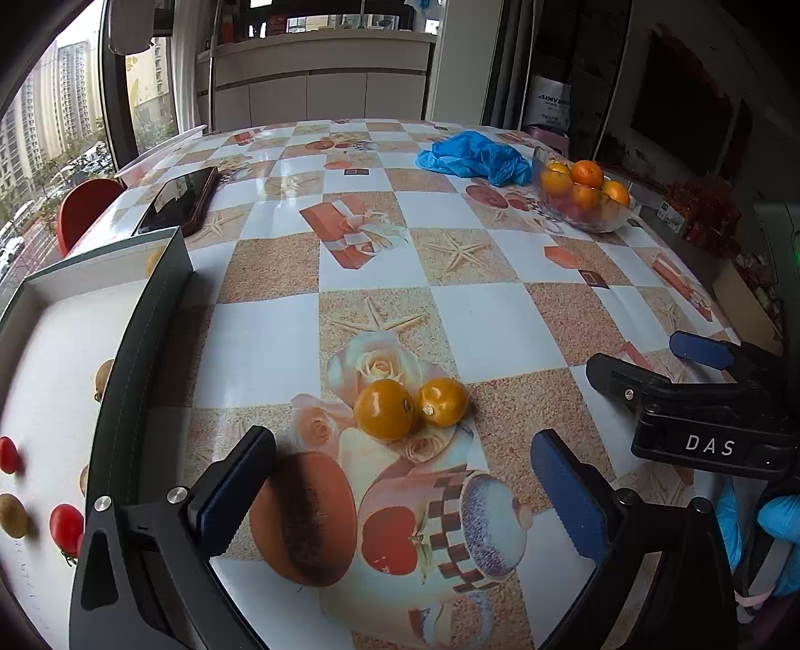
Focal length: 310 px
In the depth comparison of the phone seen at column 181, row 201 and the yellow tomato seen at column 384, row 405, the closer one is the yellow tomato.
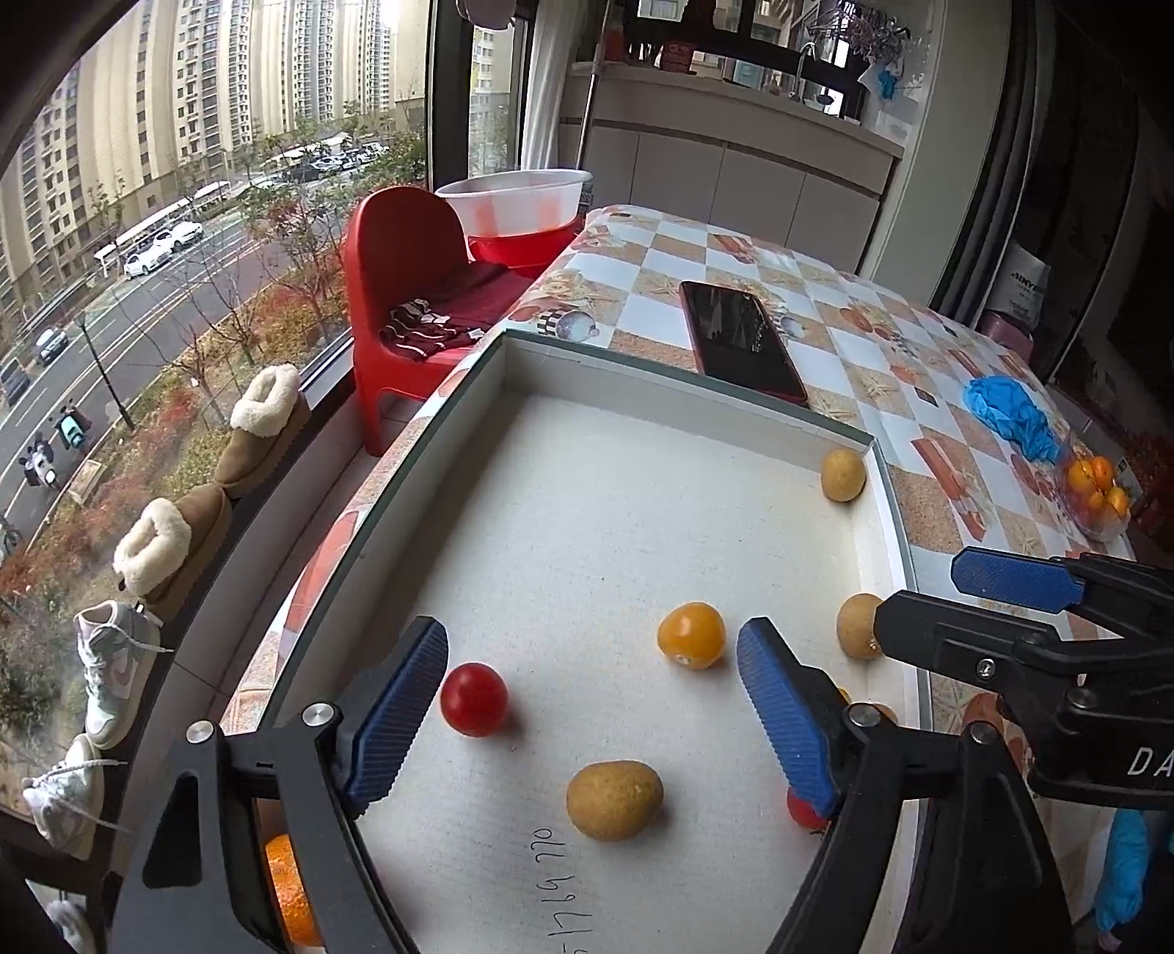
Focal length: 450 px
In the depth comparison of the black phone seen at column 739, row 346 and the round yellow-orange fruit seen at column 690, row 634, the closer one is the round yellow-orange fruit.
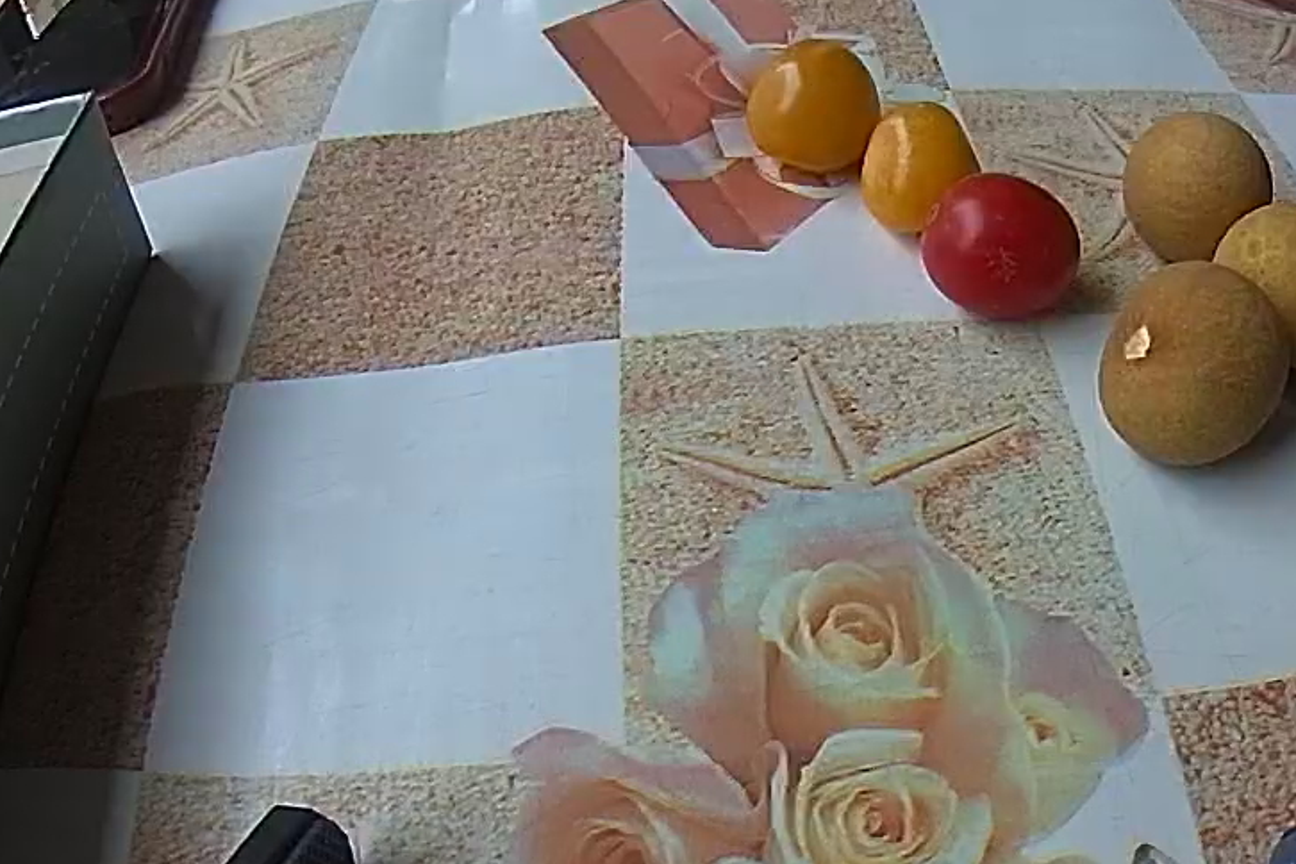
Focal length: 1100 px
In the depth comparison of the red tomato seen at column 1000, row 249 and the phone seen at column 99, row 15, the closer one is the red tomato.
